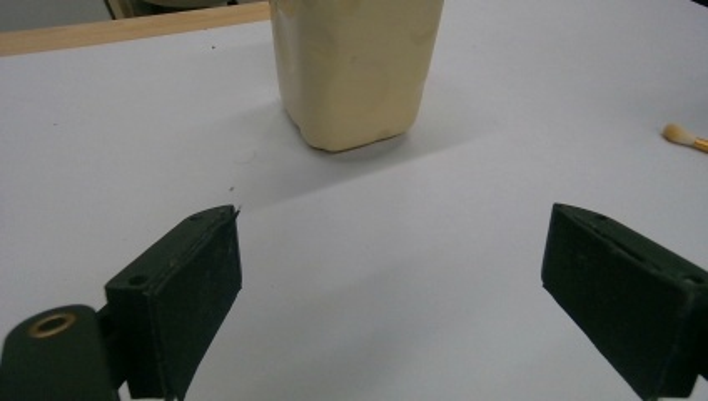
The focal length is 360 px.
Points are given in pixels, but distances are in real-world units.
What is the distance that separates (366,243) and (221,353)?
87 mm

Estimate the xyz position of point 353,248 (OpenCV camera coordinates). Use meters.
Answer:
(-0.001, 0.025, 0.194)

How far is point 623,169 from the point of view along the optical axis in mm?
248

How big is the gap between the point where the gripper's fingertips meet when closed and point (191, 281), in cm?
6.0

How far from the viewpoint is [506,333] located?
169mm

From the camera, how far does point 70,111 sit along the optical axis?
0.255m

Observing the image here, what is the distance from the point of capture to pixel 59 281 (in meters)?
0.172

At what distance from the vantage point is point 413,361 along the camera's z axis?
15.8 cm

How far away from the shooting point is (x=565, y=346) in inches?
6.53

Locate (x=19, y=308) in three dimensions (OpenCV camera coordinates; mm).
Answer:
(-152, 49, 163)

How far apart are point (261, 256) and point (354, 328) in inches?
2.39

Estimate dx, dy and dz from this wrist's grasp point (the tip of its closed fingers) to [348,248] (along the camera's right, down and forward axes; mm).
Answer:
(-13, 18, 80)

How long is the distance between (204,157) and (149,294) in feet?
0.614

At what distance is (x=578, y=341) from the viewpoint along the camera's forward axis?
168 mm

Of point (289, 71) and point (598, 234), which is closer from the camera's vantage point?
point (598, 234)

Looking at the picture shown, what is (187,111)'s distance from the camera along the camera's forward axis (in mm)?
262

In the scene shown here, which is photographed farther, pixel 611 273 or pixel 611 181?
pixel 611 181

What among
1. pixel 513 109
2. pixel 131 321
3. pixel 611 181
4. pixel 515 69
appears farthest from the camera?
pixel 515 69

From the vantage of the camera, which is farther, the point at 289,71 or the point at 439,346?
the point at 289,71

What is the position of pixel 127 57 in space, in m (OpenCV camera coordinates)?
(-0.191, -0.121, 0.303)

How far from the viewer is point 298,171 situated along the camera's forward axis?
22.9cm

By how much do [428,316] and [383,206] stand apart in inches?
2.73

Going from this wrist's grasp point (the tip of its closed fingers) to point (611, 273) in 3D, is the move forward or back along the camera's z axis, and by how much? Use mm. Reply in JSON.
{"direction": "back", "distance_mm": 41}

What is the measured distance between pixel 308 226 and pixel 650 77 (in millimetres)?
351

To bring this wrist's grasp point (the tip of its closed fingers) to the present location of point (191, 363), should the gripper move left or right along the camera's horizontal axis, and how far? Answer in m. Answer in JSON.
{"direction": "left", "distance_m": 0.042}

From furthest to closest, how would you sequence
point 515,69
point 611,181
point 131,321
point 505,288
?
point 515,69
point 611,181
point 505,288
point 131,321

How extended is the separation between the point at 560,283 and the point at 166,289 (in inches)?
3.45
